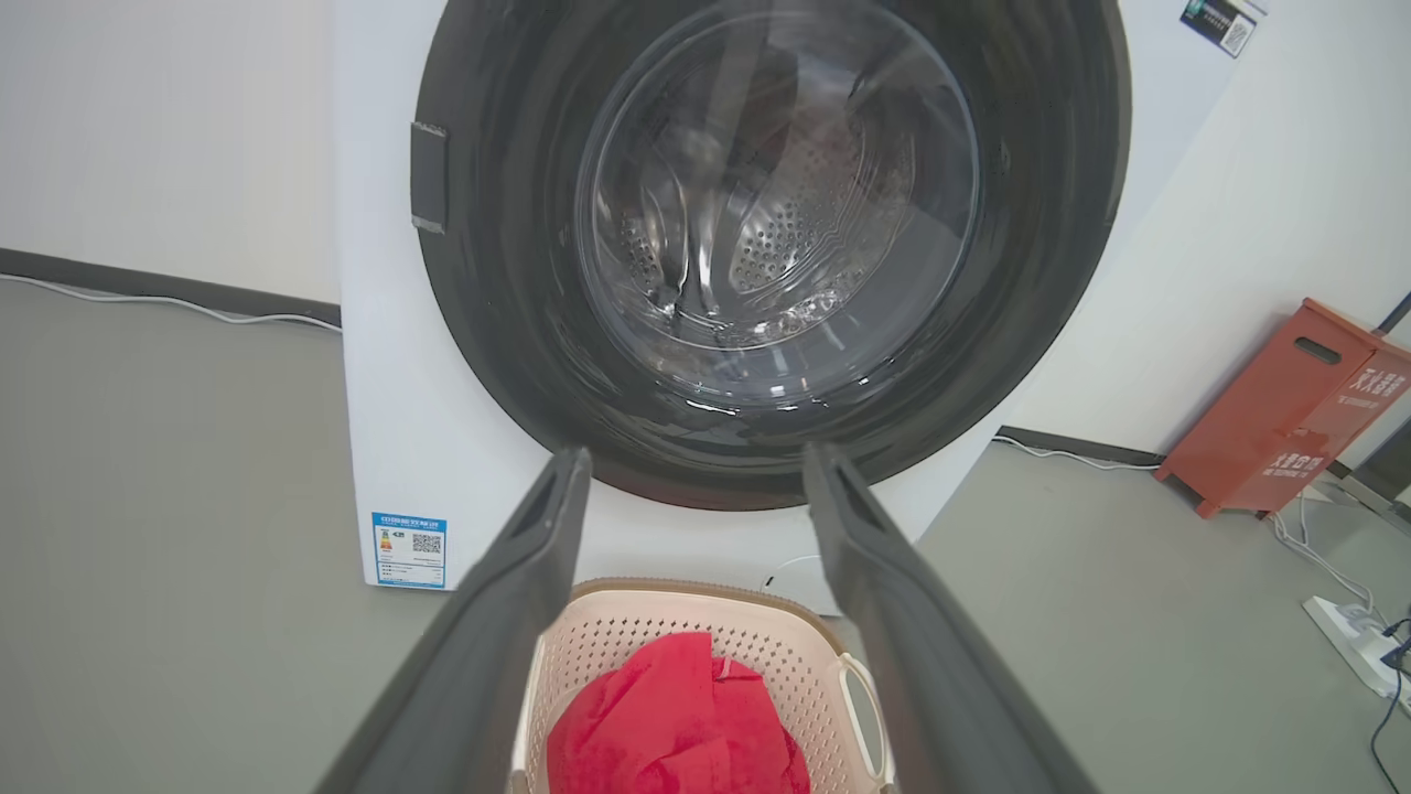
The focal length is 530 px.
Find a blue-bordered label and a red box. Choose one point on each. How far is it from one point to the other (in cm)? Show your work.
Blue-bordered label: at (409, 538), depth: about 51.4 cm
Red box: at (1295, 437), depth: about 101.6 cm
Difference across the image: about 149.1 cm
Depth difference = 101.6 - 51.4 = 50.2 cm
Total distance = sqrt(difference across the image^2 + depth difference^2) = sqrt(149.1^2 + 50.2^2) = 157.3 cm
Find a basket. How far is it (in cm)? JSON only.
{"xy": [772, 635], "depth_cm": 52.4}
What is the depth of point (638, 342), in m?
0.436
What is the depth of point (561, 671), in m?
0.478
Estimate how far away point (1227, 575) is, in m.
1.007
